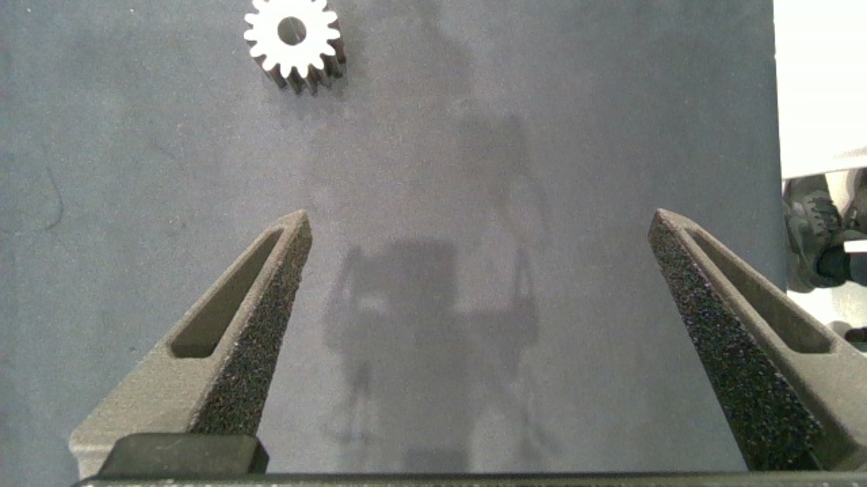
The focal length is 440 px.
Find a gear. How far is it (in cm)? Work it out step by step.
Position in the image: (293, 38)
Endpoints: (251, 46), (342, 46)
Size in pixels = 342 - 251 = 91 px
Real size ~ 4.8 cm
Depth = focal length * real size / size in pixels = 440 * 4.8 / 91 = 23.2 cm
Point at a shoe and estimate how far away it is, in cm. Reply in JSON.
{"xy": [814, 222], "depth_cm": 97.4}
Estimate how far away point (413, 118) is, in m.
0.27
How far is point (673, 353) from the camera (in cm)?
28.9
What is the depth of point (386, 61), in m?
0.27
